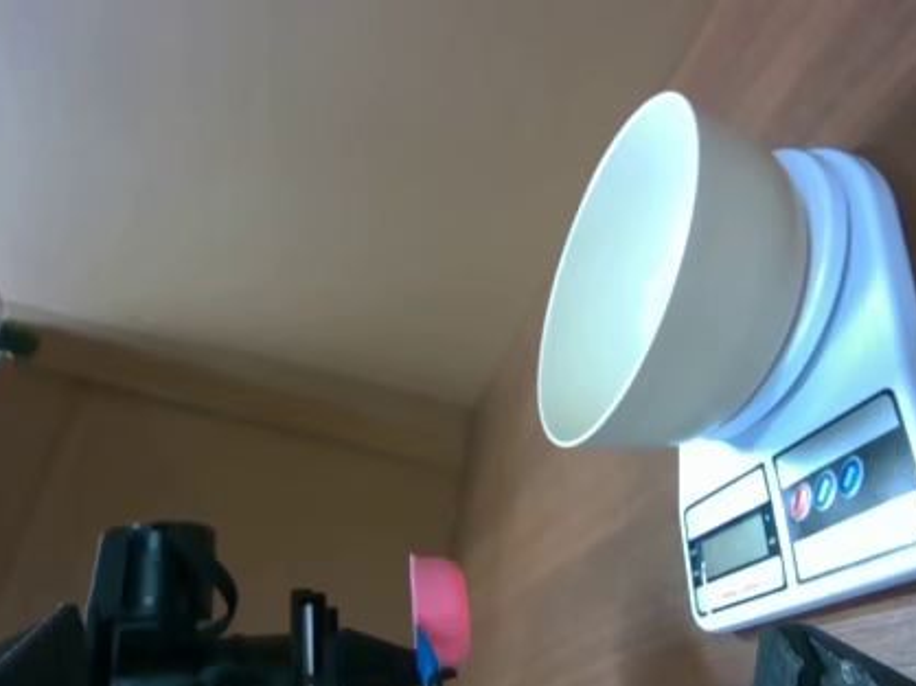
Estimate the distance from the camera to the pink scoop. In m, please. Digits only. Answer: 0.451
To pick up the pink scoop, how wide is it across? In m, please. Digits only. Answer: 0.034
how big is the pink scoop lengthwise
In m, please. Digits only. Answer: 0.066
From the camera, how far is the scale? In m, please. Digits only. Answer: 0.269
